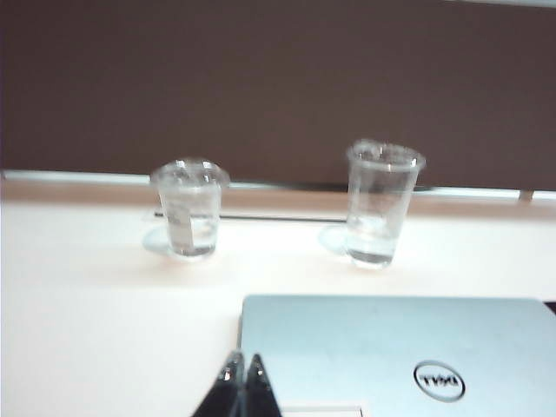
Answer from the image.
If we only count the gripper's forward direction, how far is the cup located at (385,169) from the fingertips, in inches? Around 14.0in forward.
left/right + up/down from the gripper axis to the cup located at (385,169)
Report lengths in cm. You'd move 12.0cm to the right and 10.0cm down.
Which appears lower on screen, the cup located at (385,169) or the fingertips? In the camera image, the fingertips appear lower than the cup located at (385,169).
